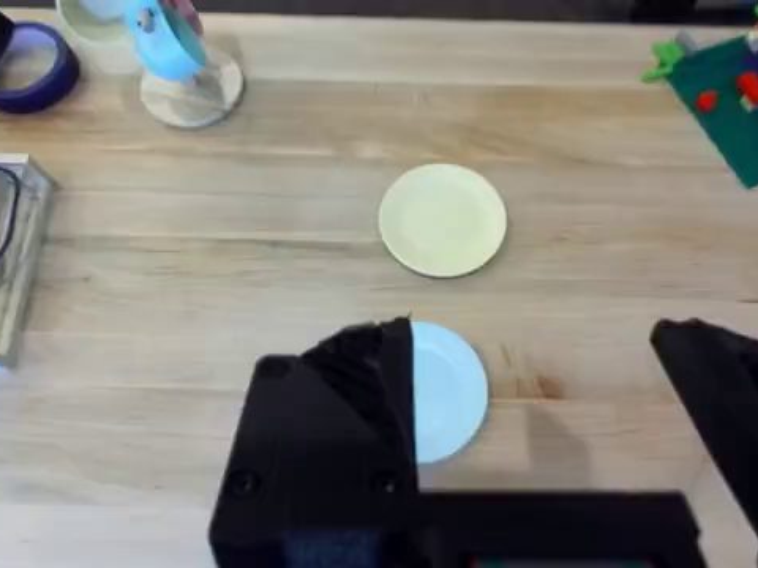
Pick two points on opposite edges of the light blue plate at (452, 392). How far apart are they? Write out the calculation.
Physical size ≈ 10.1 cm
Edges: (449, 329), (452, 455)
Size in the image = √((452 − 449)² + (455 − 329)²) = 126 px
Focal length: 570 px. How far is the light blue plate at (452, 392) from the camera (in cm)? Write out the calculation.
Distance from the camera = focal length × physical size ÷ size in the image = 570 × 10.1 ÷ 126 = 45.7 cm
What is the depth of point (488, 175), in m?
0.55
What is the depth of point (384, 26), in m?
0.62
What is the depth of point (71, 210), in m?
0.53
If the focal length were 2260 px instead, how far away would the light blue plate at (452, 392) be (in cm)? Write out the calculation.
Distance from the camera = focal length × physical size ÷ size in the image = 2260 × 10.1 ÷ 126 = 181.2 cm
